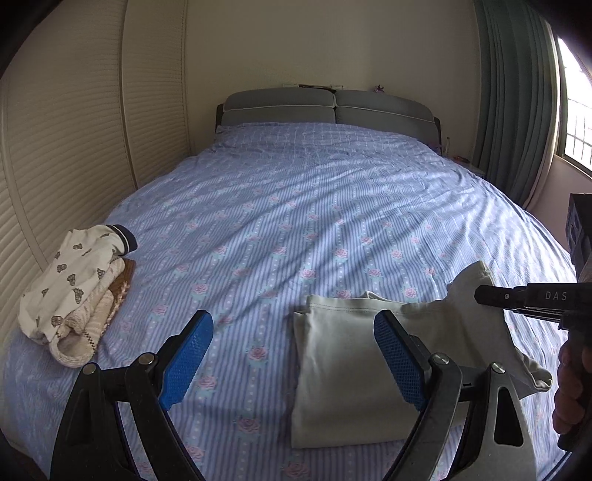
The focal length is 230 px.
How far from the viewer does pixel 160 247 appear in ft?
1.31

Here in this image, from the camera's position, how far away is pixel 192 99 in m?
1.69

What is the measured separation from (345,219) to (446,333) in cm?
29.6

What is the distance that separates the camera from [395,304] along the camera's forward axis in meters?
0.28

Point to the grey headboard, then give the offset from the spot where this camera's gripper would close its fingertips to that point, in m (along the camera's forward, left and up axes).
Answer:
(329, 107), offset (1.374, -0.289, 1.155)

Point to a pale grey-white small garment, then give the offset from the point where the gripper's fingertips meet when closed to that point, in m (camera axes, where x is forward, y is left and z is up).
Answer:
(340,370), offset (0.088, -0.052, -0.094)

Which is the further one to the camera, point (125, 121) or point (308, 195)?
point (125, 121)

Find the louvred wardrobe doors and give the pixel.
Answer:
(74,148)

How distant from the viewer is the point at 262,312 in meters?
0.28

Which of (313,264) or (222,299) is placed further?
(313,264)

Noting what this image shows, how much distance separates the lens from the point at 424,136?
144.7 centimetres

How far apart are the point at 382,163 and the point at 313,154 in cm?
30.7

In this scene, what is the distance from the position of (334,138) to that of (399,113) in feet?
2.66

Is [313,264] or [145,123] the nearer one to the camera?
[313,264]

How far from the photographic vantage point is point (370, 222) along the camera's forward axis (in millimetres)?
441

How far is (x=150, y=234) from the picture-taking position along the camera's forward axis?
0.43m

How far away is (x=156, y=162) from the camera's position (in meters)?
1.48

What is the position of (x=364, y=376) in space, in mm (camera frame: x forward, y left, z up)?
(210, -77, -135)

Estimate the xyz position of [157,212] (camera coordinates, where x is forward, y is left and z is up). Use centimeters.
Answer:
(51.2, 35.2, 10.2)

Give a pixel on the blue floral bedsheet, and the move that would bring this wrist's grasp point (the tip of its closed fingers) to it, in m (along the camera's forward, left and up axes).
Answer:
[315, 207], offset (0.367, -0.050, 0.132)

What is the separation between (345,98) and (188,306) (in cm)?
186.8
